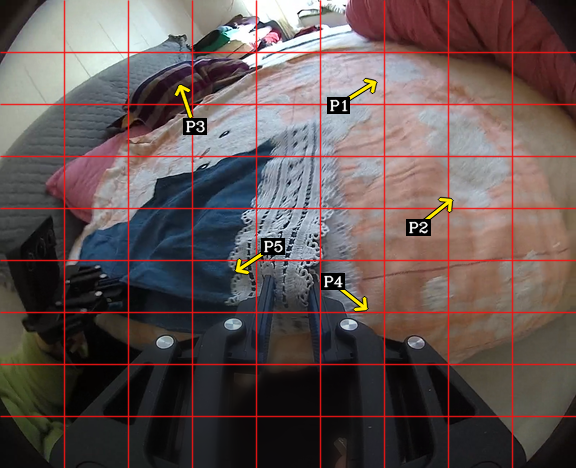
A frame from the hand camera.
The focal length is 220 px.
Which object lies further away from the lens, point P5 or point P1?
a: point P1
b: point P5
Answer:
a
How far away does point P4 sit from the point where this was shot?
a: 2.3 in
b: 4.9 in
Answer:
b
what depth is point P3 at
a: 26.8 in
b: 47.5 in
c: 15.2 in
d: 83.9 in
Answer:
a
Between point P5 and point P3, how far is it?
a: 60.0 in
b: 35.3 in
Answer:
b
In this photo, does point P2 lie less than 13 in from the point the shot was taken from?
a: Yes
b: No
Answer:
a
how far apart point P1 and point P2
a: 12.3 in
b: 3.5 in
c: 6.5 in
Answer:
a
